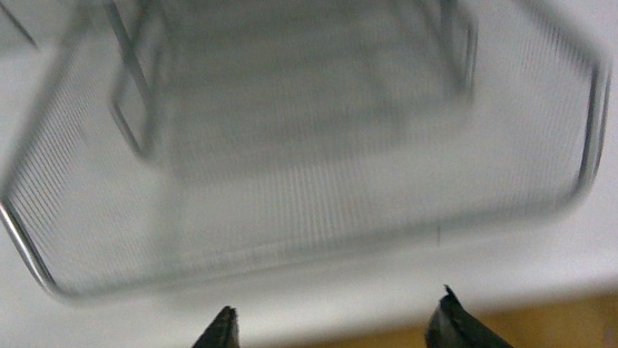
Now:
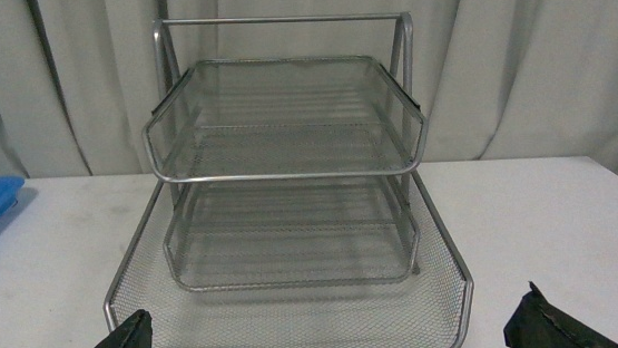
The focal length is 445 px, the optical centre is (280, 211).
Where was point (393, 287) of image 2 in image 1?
[439, 119]
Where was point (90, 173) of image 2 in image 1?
[32, 41]
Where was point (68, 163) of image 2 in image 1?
[1, 34]
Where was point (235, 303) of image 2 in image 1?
[227, 174]
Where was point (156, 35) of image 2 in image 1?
out of view
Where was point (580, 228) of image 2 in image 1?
out of view
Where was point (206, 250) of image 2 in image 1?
[183, 112]
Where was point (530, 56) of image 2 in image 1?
out of view
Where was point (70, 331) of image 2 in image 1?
hidden
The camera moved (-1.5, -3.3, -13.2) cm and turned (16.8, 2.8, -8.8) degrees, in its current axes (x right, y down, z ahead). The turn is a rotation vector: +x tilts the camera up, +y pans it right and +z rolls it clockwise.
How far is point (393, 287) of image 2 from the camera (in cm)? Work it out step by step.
Match in image 1: (439, 119)
Lens distortion: small
Without the rotation = (439, 119) rotated by (-16.8, -2.8, 8.8) degrees = (415, 274)
Parallax in x = 415 - 393 = 22 px
Pixels from centre = 415 - 280 = 135 px
Depth = (focal length * move right - pixels from centre * move ahead) / parallax = (445 * (-1.5) - 135 * (-13.2)) / 22 = (-667.5 - (-1782)) / 22 = 1114.5 / 22 = 50.7 cm
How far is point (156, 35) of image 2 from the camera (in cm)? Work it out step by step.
Match in image 1: out of view, so can't triangulate
Depth by eye ~ 51.6 cm
